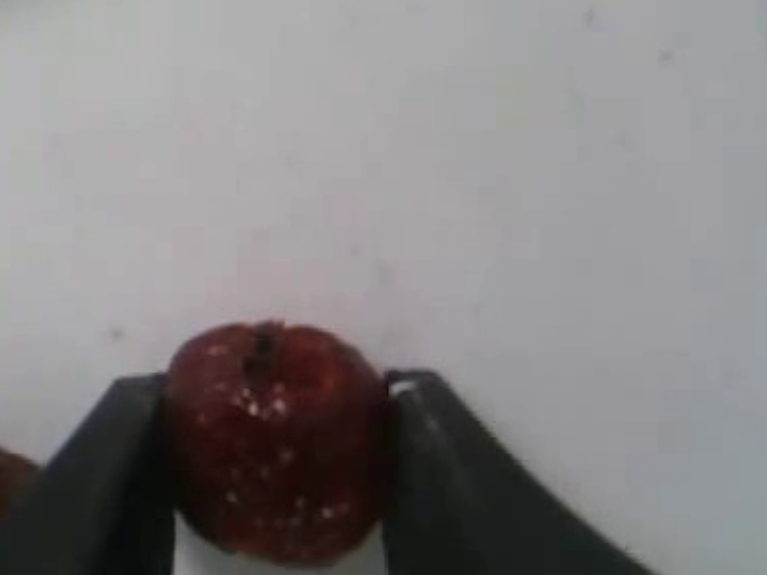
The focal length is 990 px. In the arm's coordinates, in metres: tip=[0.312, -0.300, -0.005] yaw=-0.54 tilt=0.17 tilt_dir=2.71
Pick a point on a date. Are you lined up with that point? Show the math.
Date: pixel (270, 454)
Where the gripper would land: (279, 446)
Gap right in the picture: about 0.000 m
Gap up in the picture: about 0.009 m
Picture right, in the arm's axes = (cos(yaw), sin(yaw)) = (cos(-0.54), sin(-0.54)) = (0.858, -0.514)
Picture up, in the arm's axes = (-sin(yaw), cos(yaw)) = (0.514, 0.858)
Move = gap right * picture right + gap up * picture up = 0.000 * (0.858, -0.514) + 0.009 * (0.514, 0.858) = (0.005, 0.008) m
Goal = tip + move = (0.312, -0.300) + (0.005, 0.008) = (0.317, -0.292) m
Distance to move = sqrt(0.005^2 + 0.008^2) = 0.009 m
Lined up (within 0.02 m)? 0.009 < 0.02, so yes
